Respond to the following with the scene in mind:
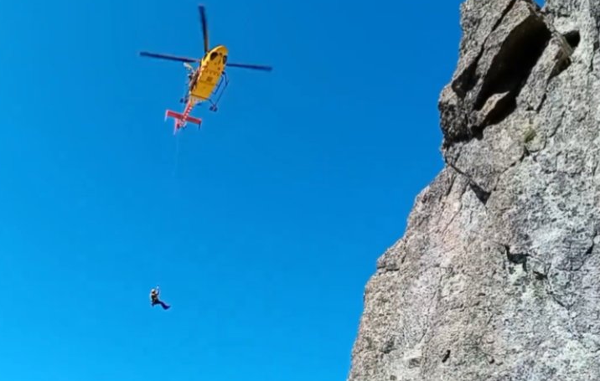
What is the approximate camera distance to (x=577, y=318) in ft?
42.0

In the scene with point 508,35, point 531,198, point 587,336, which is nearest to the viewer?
point 587,336

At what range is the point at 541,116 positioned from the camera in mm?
15595

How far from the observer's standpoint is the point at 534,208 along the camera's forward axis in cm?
1456

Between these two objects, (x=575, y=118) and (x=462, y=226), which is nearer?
(x=575, y=118)

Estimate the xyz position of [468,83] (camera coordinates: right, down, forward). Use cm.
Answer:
(477, -303, 1853)

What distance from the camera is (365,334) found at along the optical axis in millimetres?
18809

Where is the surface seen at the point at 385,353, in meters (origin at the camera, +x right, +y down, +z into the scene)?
(2.33, 4.42, 17.72)

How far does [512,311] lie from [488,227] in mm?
2505

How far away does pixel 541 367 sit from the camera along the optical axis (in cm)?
1302

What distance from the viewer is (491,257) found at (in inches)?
608

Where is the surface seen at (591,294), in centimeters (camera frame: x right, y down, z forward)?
(565, 202, 1275)

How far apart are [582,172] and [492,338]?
13.3 feet

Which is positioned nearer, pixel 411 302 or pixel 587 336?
pixel 587 336

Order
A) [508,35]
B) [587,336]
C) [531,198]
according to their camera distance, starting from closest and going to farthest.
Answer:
[587,336] < [531,198] < [508,35]

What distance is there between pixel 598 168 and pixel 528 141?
2396mm

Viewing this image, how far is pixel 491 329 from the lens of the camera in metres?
14.5

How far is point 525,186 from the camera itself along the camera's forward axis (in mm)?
15108

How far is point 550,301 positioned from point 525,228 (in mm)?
1828

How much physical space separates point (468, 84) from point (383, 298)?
6.61 m

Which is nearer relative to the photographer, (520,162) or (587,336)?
(587,336)

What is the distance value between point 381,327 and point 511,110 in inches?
271

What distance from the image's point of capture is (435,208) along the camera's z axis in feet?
62.6
